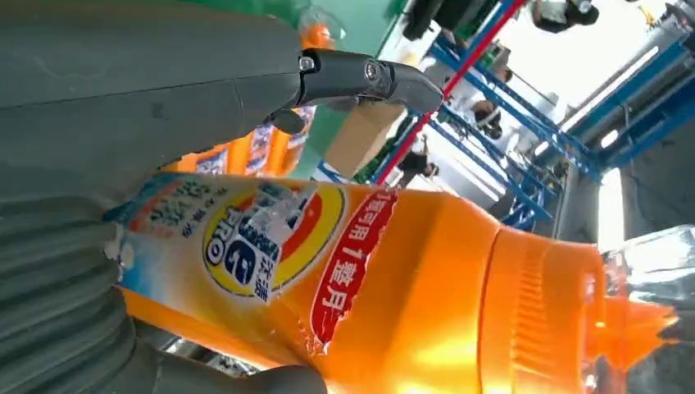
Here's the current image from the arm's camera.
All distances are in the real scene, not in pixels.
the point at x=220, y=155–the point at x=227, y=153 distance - 2.3 cm.
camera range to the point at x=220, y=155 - 40.0 cm.
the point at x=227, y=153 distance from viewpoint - 42.3 cm.
